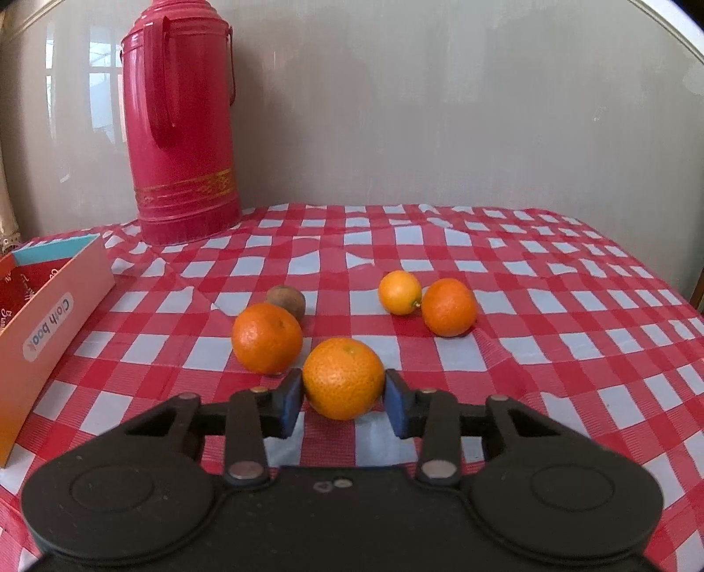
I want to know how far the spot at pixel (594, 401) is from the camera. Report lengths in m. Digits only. 0.152
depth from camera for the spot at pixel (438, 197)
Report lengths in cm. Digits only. 48.5
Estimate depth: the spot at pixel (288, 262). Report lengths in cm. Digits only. 31.1
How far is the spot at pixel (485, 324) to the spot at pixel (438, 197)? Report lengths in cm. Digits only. 31.8
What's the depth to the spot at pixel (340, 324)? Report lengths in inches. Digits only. 9.0
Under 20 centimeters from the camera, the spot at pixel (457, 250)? No
